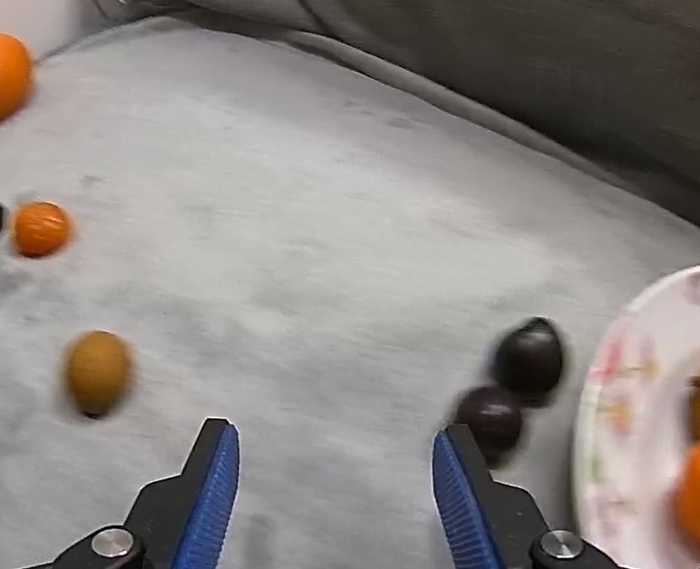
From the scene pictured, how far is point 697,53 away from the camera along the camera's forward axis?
0.193 metres

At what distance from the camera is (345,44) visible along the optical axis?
34.0 centimetres

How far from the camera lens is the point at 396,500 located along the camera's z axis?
15.5 centimetres

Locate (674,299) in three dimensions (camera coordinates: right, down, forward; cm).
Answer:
(11.3, 0.5, 17.1)

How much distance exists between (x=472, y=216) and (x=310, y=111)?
0.115 m

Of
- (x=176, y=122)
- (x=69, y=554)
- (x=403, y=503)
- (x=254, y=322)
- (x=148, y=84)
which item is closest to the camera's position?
(x=69, y=554)

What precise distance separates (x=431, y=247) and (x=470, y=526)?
15.0 centimetres

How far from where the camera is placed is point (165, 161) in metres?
0.269

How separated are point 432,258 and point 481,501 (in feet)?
0.464

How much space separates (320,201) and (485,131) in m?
0.106

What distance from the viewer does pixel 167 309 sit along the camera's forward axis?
20.4 cm

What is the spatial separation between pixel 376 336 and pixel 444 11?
18.9 centimetres

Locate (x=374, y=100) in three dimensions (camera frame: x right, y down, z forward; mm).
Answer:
(14, -104, 303)

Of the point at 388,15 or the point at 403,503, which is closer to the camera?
the point at 403,503

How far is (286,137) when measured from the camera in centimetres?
27.9

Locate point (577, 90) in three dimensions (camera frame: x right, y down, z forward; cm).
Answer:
(11.3, -9.6, 25.0)

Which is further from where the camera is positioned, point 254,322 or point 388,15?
point 388,15

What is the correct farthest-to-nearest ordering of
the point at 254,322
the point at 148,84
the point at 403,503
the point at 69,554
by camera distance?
the point at 148,84 > the point at 254,322 > the point at 403,503 > the point at 69,554

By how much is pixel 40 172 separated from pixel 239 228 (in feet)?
0.425

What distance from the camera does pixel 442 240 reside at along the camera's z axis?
0.228m

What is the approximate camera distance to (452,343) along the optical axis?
0.194 metres

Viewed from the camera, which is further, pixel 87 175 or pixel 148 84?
pixel 148 84

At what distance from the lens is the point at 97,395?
16.6cm
